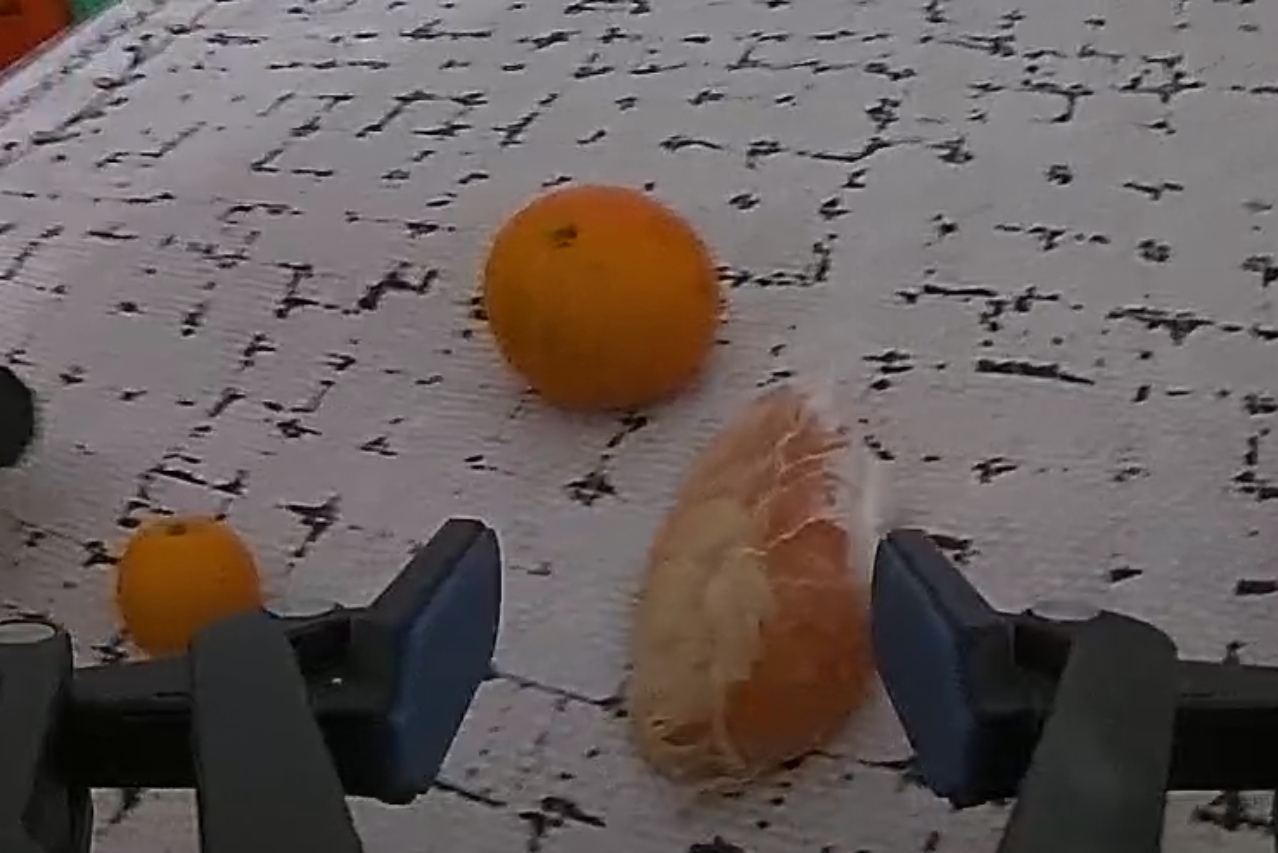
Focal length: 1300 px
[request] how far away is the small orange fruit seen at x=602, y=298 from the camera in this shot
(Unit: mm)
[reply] around 218 mm
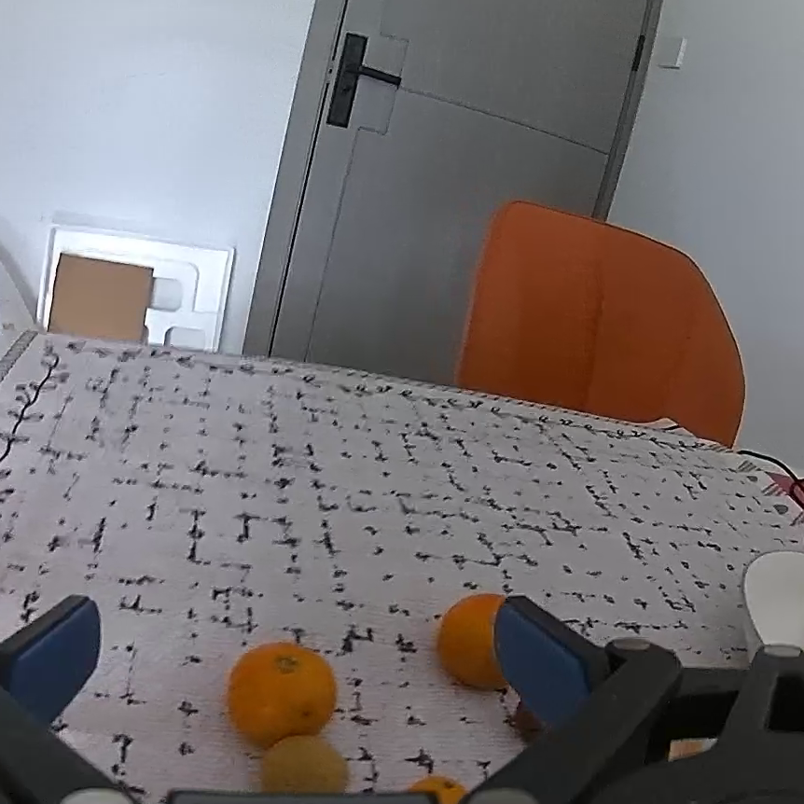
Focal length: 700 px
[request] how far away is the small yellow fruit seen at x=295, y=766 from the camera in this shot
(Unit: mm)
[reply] around 201 mm
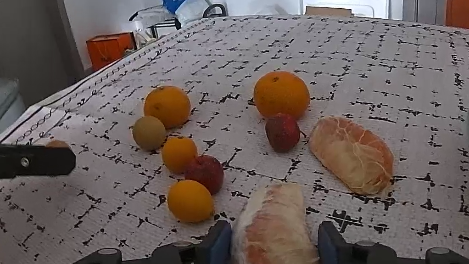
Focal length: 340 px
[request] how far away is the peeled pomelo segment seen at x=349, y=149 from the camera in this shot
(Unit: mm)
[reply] around 204 mm
